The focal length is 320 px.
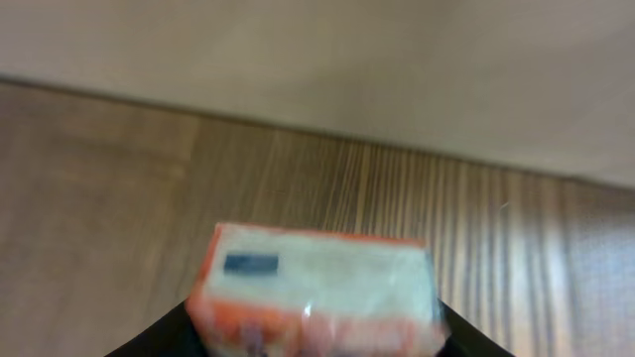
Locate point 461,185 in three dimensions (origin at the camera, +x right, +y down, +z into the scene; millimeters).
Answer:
(103, 6, 225)

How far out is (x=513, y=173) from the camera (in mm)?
229

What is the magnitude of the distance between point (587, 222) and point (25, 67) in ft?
1.348

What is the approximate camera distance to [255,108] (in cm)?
22.8

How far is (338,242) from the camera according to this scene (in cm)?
6.4

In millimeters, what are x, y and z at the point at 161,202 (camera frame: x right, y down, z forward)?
(-103, 17, 215)

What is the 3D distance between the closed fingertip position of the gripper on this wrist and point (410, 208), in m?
0.141

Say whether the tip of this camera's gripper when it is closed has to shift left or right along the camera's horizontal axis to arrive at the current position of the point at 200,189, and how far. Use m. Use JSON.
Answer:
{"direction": "left", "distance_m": 0.077}

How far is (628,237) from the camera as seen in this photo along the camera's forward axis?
216 mm

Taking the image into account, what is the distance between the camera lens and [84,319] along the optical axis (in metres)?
0.194

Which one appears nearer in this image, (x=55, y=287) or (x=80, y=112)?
(x=55, y=287)

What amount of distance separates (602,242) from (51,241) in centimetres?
36.5

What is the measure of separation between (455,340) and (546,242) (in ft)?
0.657

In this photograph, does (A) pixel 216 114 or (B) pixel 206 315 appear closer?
(B) pixel 206 315

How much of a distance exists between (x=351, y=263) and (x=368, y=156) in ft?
0.569

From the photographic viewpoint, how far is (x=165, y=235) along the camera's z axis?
0.210 metres

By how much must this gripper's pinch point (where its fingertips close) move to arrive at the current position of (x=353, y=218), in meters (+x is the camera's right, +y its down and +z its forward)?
(0.026, -0.007, 0.121)

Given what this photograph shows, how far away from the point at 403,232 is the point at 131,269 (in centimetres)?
17.7

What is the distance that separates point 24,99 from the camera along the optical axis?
0.767ft

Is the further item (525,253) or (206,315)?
(525,253)

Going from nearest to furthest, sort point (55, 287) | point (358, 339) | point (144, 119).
point (358, 339) → point (55, 287) → point (144, 119)

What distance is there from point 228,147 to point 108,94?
0.321 feet

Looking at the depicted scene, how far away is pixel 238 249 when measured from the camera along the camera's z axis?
0.064m

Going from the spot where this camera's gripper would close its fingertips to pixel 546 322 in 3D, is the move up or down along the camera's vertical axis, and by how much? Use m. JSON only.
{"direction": "down", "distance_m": 0.057}

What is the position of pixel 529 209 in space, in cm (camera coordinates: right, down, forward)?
(14.8, 2.2, 22.1)

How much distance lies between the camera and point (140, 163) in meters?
0.223

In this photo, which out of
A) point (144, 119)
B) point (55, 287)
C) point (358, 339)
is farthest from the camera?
point (144, 119)
